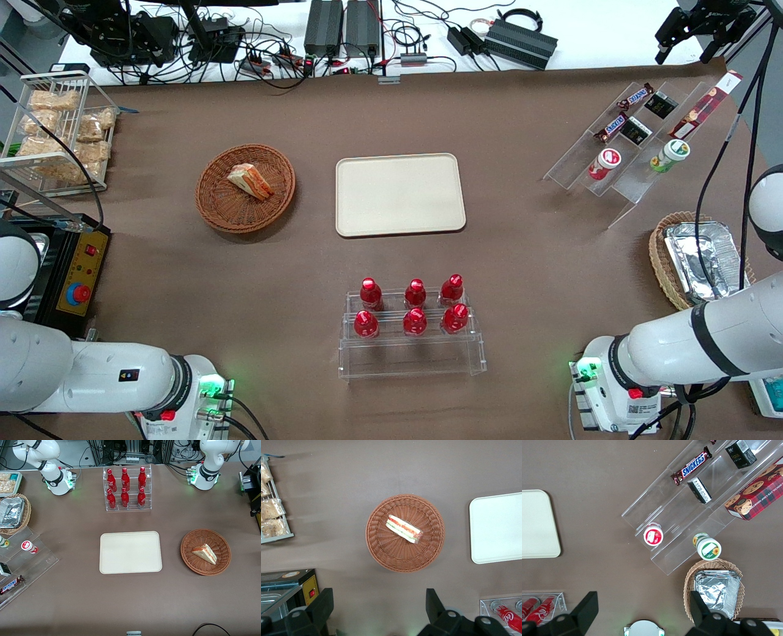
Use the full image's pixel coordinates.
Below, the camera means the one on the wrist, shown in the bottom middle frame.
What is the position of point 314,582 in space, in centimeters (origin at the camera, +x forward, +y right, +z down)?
(64.9, -32.3, 17.2)

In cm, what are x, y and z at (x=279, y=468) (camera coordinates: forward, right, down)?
(60.3, -43.3, -27.3)

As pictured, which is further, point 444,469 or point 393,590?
point 393,590

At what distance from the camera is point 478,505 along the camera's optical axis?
611 millimetres

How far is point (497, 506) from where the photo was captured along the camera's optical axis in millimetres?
610

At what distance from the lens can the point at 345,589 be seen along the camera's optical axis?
2.253 ft

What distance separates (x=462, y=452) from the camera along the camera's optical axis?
0.580 metres

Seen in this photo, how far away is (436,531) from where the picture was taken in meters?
0.599

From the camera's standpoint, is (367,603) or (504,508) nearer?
(504,508)

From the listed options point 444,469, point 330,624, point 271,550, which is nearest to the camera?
point 444,469

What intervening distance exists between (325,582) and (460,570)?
0.576 meters

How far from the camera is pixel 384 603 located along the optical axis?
695 millimetres

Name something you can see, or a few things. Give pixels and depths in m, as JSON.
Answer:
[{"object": "basket", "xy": [379, 546], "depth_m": 0.632}, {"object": "sandwich", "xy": [404, 528], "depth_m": 0.531}, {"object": "tray", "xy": [498, 527], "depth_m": 0.625}]

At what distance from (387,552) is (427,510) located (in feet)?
0.737

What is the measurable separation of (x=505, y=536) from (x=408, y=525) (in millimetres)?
414

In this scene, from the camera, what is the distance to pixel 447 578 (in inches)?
26.34

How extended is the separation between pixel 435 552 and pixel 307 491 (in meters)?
0.550

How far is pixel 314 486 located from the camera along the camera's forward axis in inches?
24.12
